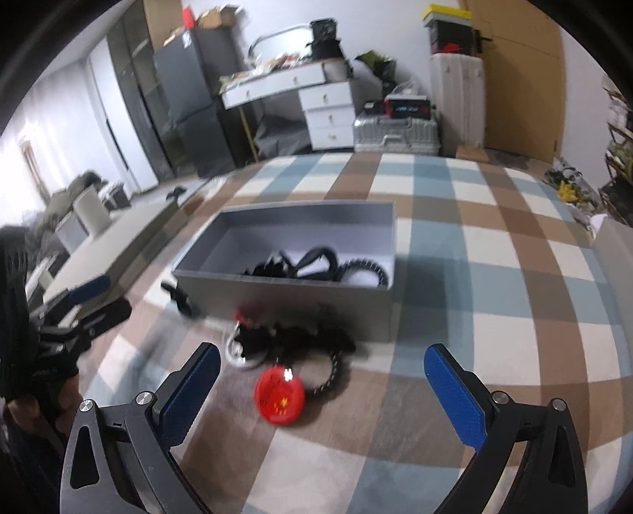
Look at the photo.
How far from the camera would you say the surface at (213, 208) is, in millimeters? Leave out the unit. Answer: 404
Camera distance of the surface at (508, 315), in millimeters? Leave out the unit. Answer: 166
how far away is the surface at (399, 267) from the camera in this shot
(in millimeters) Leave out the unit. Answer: 228
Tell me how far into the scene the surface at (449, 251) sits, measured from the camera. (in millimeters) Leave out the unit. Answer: 231
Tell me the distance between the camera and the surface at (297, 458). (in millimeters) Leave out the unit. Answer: 127
